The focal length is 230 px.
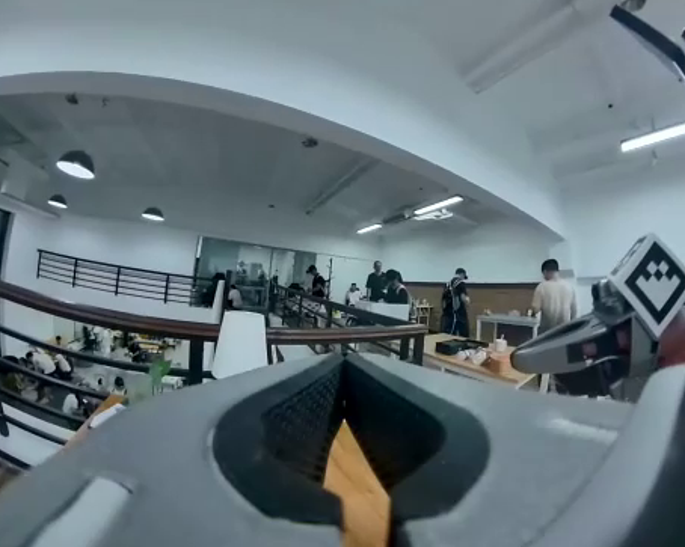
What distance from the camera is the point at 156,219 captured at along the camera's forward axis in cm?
426.1

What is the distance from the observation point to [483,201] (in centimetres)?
196.6

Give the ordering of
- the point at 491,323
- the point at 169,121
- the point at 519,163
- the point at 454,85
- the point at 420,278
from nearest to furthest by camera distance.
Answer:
the point at 454,85
the point at 519,163
the point at 169,121
the point at 491,323
the point at 420,278

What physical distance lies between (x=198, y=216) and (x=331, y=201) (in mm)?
3365

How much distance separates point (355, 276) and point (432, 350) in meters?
4.58

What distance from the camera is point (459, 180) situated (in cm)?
164.9

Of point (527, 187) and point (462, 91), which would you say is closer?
point (462, 91)

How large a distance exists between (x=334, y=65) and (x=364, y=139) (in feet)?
1.95

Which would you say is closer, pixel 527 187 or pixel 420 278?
pixel 527 187

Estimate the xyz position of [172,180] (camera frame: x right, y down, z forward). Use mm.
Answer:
(-4232, -2203, 4598)

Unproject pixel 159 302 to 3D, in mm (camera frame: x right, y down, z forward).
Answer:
(-4659, 849, 4977)

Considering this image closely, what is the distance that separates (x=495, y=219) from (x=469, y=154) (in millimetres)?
3578

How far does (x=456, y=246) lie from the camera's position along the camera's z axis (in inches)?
206.23

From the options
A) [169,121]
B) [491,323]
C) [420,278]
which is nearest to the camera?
[169,121]

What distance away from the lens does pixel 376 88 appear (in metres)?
1.30

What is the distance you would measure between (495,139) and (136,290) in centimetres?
774.9

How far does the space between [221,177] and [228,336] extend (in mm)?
5217

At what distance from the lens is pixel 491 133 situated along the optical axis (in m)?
1.97

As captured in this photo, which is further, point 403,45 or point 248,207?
point 248,207

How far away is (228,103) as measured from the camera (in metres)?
0.97

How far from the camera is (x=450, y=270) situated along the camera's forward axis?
5.33 metres

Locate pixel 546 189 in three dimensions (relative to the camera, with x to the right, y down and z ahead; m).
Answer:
(3.181, -1.219, 2.659)

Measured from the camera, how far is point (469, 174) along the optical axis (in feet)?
5.45
